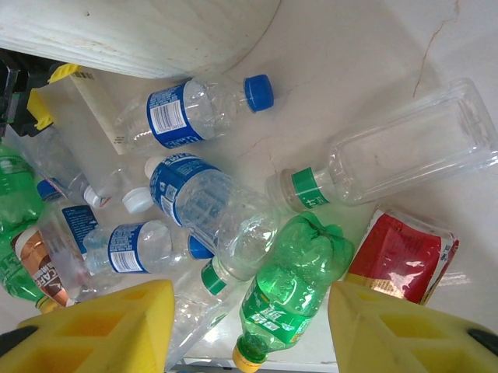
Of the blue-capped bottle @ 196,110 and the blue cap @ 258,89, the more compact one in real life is the blue cap.
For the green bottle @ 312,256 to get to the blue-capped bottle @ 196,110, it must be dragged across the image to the left.
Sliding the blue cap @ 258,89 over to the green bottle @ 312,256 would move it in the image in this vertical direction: down.
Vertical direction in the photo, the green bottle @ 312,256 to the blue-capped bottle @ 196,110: up.
